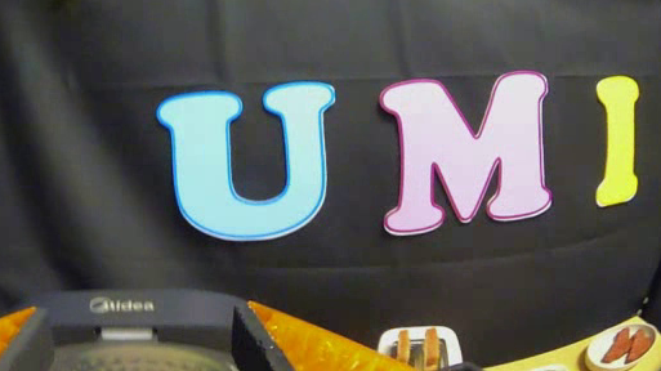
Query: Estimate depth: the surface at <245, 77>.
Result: 75.5 centimetres
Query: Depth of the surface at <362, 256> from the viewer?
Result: 76.9 centimetres
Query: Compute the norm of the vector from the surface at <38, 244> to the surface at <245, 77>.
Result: 61.4 centimetres
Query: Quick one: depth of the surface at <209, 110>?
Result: 75.4 centimetres
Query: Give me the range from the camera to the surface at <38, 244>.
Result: 73.1 centimetres
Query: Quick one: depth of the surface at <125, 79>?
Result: 74.5 centimetres
